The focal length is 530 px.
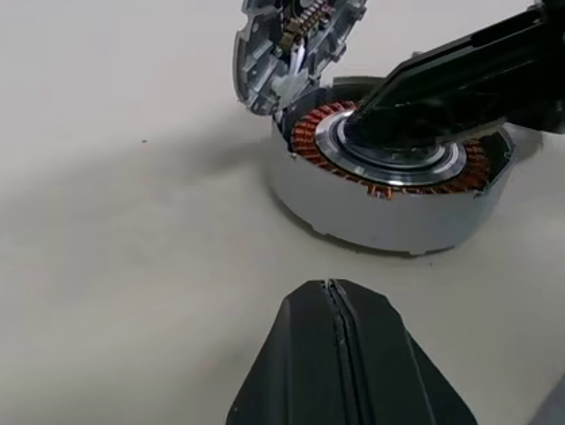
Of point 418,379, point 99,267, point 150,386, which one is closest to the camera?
point 418,379

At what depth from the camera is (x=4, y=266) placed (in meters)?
0.17

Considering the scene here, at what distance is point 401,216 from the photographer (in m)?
0.18

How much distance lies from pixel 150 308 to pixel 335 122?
10.8 cm

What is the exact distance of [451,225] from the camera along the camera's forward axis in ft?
0.61

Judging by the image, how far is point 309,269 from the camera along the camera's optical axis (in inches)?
7.23

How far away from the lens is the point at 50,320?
155mm

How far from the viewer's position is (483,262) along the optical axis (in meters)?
0.19

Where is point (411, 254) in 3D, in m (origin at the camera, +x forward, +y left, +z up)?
(0.190, -0.046, -0.015)

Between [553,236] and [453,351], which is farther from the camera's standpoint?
[553,236]

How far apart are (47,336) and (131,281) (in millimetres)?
31

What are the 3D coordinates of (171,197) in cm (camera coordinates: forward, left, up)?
(20.9, 4.3, 0.5)

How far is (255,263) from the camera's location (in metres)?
0.18

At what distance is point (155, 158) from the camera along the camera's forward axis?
22.9cm

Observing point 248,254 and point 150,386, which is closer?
point 150,386

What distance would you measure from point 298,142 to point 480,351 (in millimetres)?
99

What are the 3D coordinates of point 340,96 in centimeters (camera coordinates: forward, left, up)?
(23.9, -2.6, 5.1)

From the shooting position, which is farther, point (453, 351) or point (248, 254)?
point (248, 254)

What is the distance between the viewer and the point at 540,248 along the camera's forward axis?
7.97 inches

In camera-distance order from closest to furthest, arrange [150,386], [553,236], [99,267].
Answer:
[150,386]
[99,267]
[553,236]

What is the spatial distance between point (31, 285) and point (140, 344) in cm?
4.4

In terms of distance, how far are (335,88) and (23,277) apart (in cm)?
14.7

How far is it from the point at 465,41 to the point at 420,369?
0.472 ft
